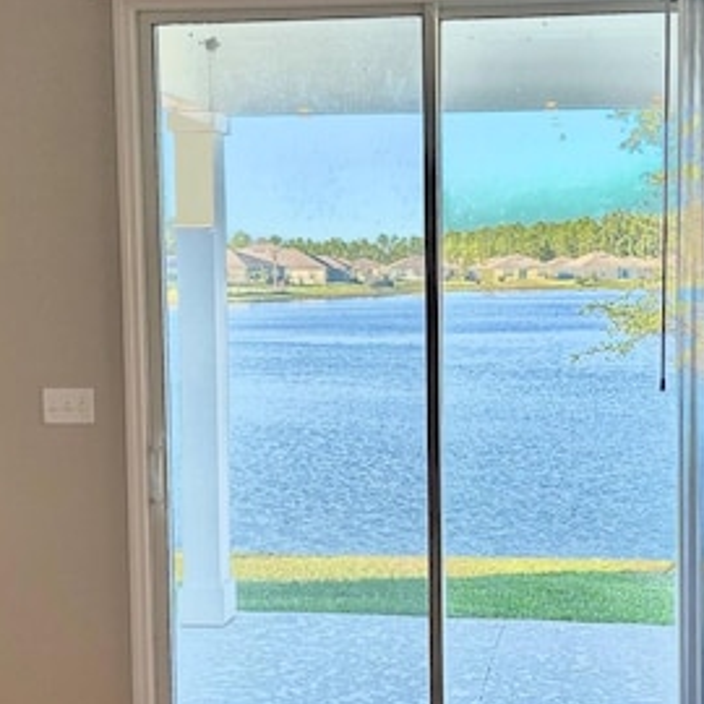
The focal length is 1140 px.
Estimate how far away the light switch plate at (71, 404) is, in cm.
343.4
